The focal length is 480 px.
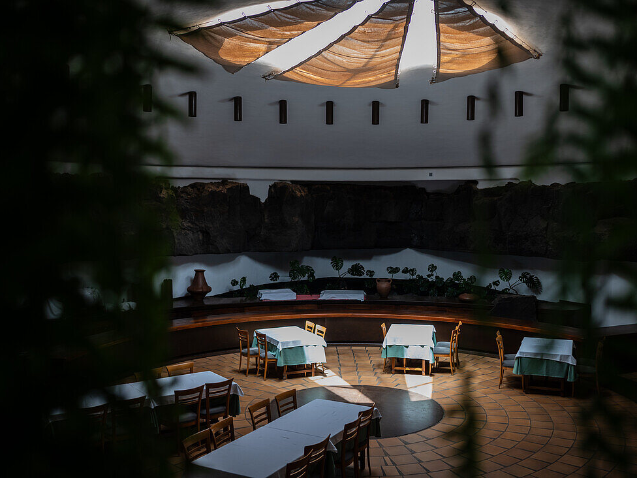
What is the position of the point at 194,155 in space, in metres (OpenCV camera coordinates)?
(-2.90, -1.95, 11.22)

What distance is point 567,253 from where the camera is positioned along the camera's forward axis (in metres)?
0.50

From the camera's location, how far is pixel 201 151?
1133 centimetres

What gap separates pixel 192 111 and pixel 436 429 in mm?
8041

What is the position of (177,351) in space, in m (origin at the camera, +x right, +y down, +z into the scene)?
(-2.67, 2.14, 9.16)

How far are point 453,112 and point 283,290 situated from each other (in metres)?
6.05

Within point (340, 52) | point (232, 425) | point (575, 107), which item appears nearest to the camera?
point (575, 107)

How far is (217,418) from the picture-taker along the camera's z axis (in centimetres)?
586

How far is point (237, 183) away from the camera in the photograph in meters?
11.7

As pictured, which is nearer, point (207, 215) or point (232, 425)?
point (232, 425)

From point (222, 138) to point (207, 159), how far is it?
2.02 ft

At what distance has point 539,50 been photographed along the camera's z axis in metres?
7.88

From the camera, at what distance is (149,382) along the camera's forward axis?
474 mm

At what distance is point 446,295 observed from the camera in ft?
36.7

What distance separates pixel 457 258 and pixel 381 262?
2134 mm

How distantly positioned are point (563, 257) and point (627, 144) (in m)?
0.13

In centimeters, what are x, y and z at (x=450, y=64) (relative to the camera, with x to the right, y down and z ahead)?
(253, -333, 914)

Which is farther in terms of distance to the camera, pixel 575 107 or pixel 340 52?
pixel 340 52

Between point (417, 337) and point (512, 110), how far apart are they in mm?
6076

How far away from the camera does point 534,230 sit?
1041 cm

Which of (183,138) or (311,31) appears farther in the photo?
(183,138)

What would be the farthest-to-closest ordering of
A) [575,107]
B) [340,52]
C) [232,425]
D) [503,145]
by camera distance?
[503,145] → [340,52] → [232,425] → [575,107]

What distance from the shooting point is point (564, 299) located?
14.8 inches
